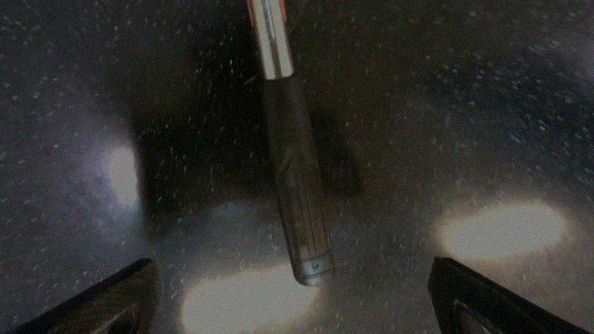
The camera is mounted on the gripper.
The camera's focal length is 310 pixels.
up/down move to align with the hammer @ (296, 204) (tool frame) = Up by 0.7 inches.
